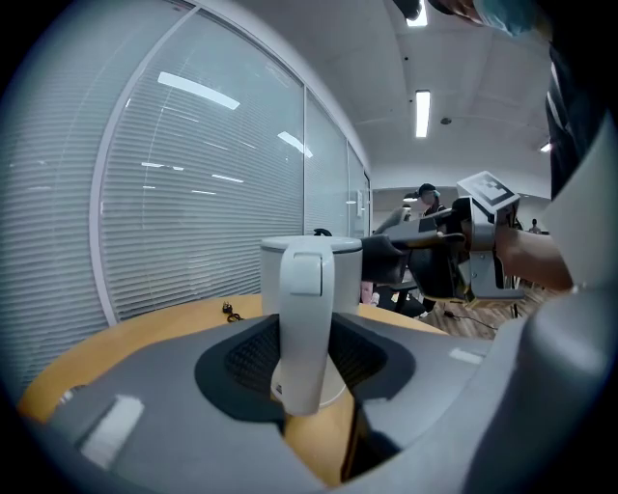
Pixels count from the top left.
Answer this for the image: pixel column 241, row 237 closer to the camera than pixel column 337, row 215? Yes.
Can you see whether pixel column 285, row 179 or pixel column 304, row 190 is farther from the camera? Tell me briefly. It's pixel column 304, row 190.
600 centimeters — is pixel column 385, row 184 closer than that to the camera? Yes.
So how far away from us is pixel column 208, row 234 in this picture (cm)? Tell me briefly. 54 centimeters.
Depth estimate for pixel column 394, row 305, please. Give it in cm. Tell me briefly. Close to 103 centimeters.
